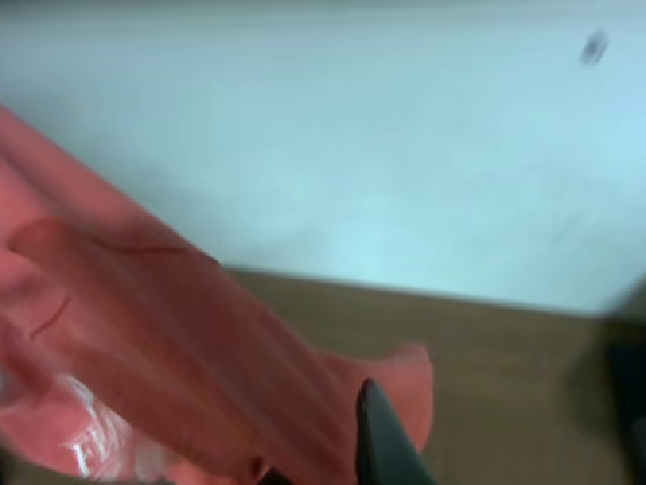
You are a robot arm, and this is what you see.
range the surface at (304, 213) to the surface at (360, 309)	6.1 inches
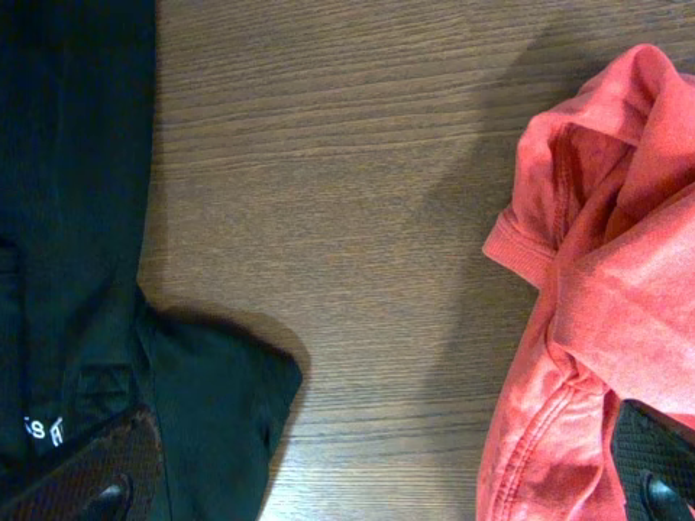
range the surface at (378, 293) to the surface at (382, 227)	1.4 inches
